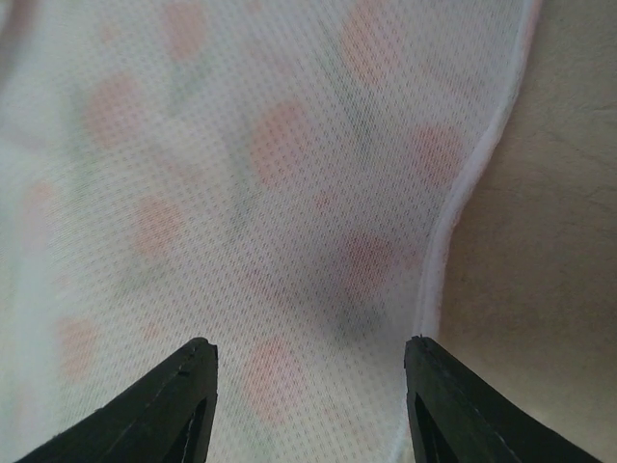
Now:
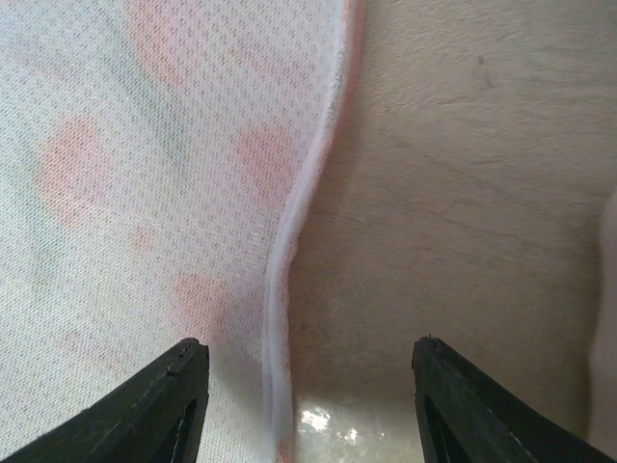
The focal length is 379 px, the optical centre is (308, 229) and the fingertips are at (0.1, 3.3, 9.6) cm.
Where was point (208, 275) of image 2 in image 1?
[376, 234]
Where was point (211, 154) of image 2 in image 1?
[391, 141]
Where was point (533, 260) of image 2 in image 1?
out of view
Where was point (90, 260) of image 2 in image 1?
[277, 213]
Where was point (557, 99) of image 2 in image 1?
out of view
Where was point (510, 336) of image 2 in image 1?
out of view
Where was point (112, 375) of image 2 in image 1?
[280, 311]
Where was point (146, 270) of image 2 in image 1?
[322, 226]
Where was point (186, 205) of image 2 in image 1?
[365, 178]
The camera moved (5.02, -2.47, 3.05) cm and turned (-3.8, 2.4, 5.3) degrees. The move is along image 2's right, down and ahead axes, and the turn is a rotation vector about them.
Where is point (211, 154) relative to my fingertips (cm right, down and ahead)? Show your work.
Match in image 1: (391, 141)
Lens distortion: small
Corrected for the turn = (391, 141) rotated by (3.8, -2.4, -5.3) degrees = (366, 108)
Shift in x = 366 - 211 = 155 px
Pixels from centre = 366 - 308 = 58 px
Depth = (focal length × move right - pixels from centre × move ahead) / shift = (379 × 5.02 - 58 × 3.05) / 155 = (1902.58 - 176.9) / 155 = 1725.68 / 155 = 11.1 cm
Right of the camera = (x - centre x) × depth / focal length = (211 - 308) × 11.1 / 379 = -2.8 cm
Down from the camera = (y - centre y) × depth / focal length = (154 - 229) × 11.1 / 379 = -2.2 cm
Offset = (right, down, depth) - fingertips = (-2.8, -2.2, 11.1) - (0.1, 3.3, 9.6) = (-2.9, -5.5, 1.5) cm
Would closing now pinch that exact spot? no
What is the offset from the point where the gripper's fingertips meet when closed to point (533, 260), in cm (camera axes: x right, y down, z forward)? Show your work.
Match in image 1: out of view, so can't triangulate
Depth ≈ 9.7 cm
Right of the camera = (x - centre x) × depth / focal length = (533 - 308) × 9.7 / 379 = 5.8 cm
Down from the camera = (y - centre y) × depth / focal length = (260 - 229) × 9.7 / 379 = 0.8 cm
Offset = (right, down, depth) - fingertips = (5.8, 0.8, 9.7) - (0.1, 3.3, 9.6) = (5.7, -2.5, 0.1) cm
Would closing now pinch that exact spot? no
